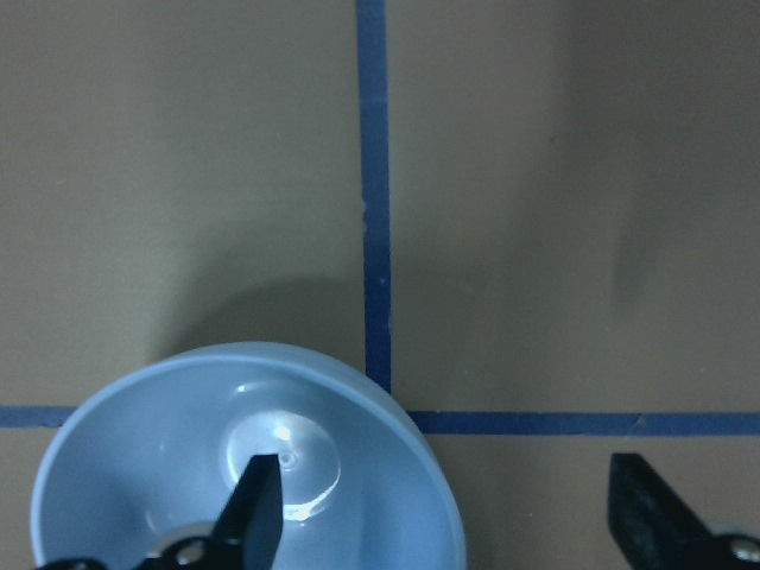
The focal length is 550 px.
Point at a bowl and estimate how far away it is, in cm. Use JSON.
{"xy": [143, 475], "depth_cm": 20.8}
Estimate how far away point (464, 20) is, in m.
0.186
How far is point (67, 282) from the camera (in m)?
0.218
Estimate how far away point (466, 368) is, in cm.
21.7
